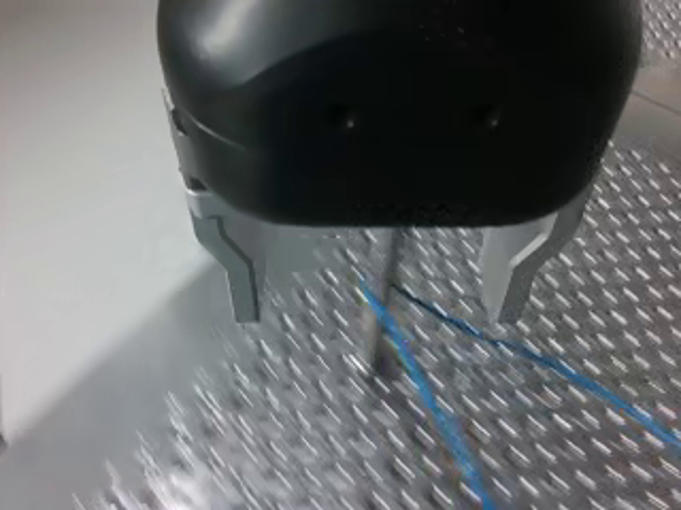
How much is the distance from the thin post located at (x=386, y=264) to the point at (x=13, y=436), in inches? Just the number.
Answer: 7.6
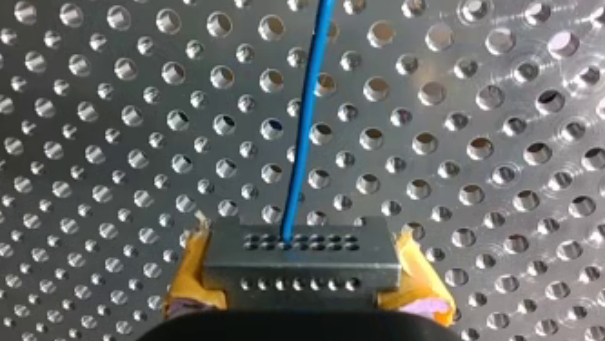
How much is the distance from the point at (x=485, y=171) to the point at (x=511, y=138), in inches? Just the number.
Answer: 0.6
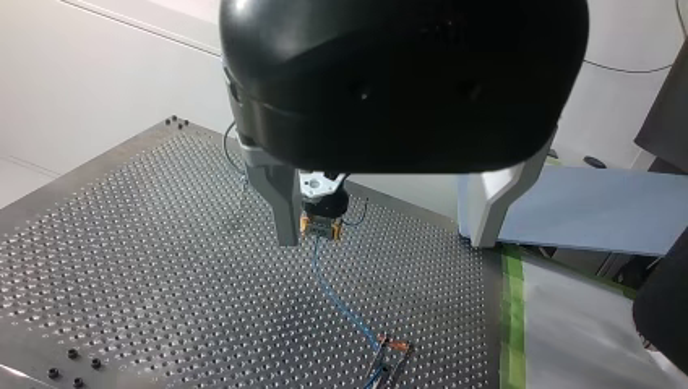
How much is the distance from the point at (x=619, y=23) to the point at (x=664, y=36), in inches? Just the number.
Answer: 4.9
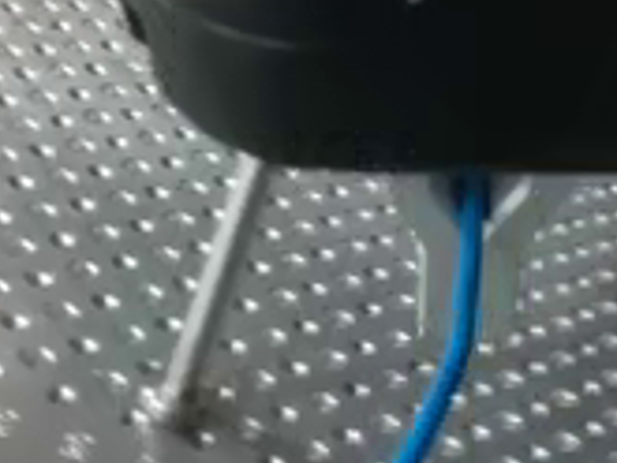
How much is the distance from the plain post located at (x=215, y=281) to the point at (x=87, y=16), in inches? Just the number.
Answer: 8.4
